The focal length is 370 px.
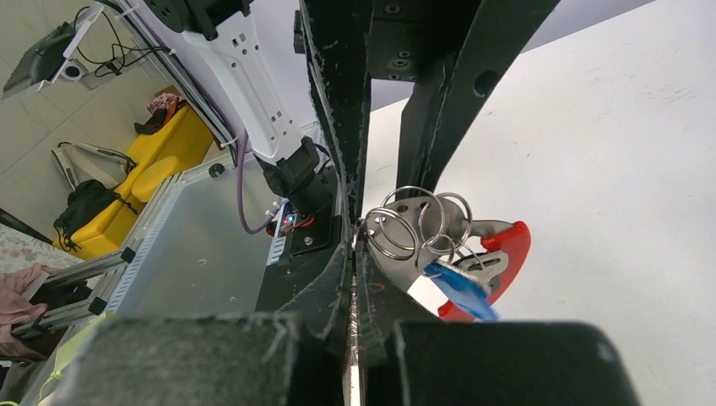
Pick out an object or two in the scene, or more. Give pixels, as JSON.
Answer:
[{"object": "red band", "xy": [516, 245]}]

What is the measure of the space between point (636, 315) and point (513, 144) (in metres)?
0.289

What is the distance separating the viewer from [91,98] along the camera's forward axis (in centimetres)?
267.8

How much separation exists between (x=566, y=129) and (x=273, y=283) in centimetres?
48.0

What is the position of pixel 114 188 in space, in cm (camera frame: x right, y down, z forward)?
(-161.1, -11.9, 238.5)

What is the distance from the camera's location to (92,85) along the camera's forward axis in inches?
31.23

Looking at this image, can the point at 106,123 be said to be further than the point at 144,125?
No

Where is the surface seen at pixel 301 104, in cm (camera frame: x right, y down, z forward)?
(-13.0, -23.3, 83.5)

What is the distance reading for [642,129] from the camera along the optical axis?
46.0 centimetres

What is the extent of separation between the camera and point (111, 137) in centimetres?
275.3

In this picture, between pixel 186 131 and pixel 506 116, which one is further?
pixel 186 131

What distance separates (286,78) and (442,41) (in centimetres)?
72.8

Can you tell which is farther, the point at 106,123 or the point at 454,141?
the point at 106,123

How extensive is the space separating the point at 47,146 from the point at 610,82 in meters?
3.011

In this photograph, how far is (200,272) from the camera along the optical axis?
647 millimetres

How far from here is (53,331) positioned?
2.410ft

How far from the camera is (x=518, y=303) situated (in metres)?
0.376

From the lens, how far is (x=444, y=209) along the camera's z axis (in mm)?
146
